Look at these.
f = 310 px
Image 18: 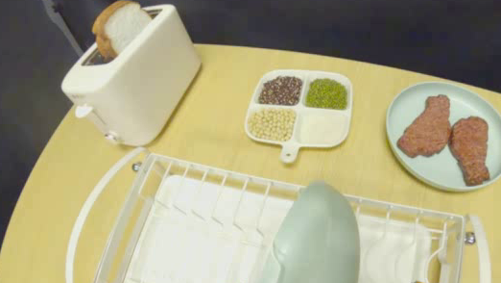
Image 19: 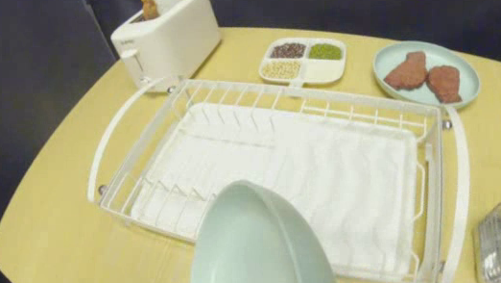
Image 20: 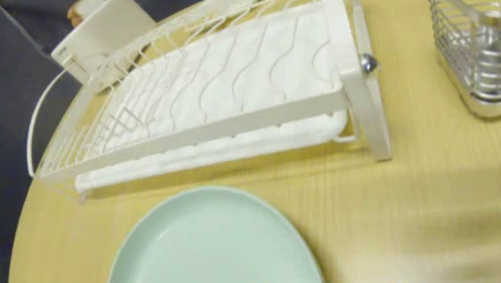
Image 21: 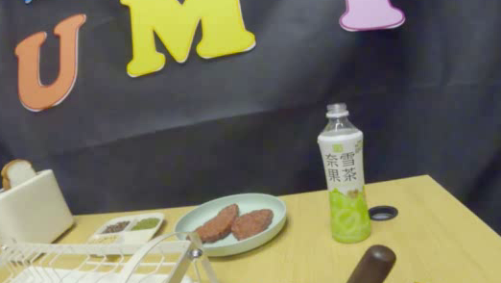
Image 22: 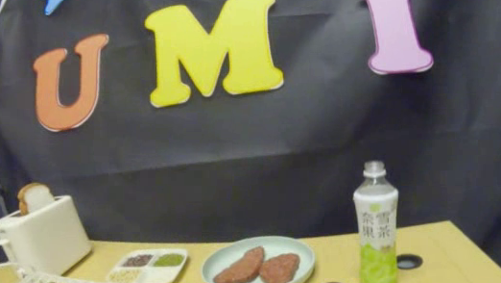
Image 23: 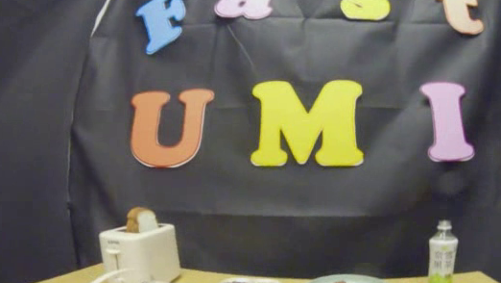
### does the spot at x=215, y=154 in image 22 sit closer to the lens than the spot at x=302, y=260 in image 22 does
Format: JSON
{"result": false}

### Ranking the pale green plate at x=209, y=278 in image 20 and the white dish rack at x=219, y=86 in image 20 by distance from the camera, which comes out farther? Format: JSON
{"result": "white dish rack"}

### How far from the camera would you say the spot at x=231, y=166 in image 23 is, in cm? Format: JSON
{"result_cm": 98.1}

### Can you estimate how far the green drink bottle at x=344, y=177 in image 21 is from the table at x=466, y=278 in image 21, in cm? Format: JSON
{"result_cm": 20.4}

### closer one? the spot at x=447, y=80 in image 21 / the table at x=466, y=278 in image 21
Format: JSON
{"result": "table at x=466, y=278 in image 21"}

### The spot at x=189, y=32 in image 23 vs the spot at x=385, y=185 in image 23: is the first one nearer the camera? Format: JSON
{"result": false}

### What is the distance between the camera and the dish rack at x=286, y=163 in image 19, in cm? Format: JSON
{"result_cm": 41.7}

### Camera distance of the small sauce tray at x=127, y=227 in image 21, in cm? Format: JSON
{"result_cm": 59.1}

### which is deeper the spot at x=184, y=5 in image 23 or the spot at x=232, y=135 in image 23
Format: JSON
{"result": "spot at x=184, y=5 in image 23"}

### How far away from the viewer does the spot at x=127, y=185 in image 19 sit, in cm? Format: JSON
{"result_cm": 46.6}

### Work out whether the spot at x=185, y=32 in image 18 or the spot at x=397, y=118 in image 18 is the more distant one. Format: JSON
{"result": "spot at x=185, y=32 in image 18"}

